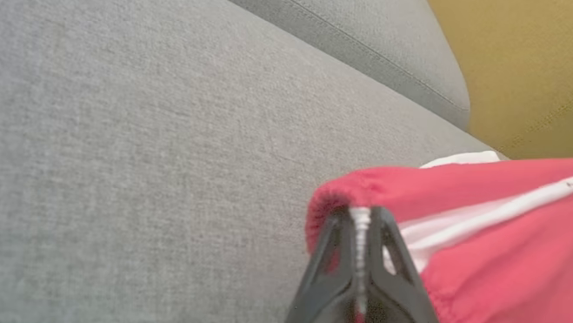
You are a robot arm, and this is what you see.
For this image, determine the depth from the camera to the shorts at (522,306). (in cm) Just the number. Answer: 13
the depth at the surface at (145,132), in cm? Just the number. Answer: 17
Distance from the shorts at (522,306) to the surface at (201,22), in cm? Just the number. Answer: 20
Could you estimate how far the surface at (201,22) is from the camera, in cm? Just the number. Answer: 24
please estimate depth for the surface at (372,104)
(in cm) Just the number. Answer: 33
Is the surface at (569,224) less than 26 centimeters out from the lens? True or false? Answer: True.
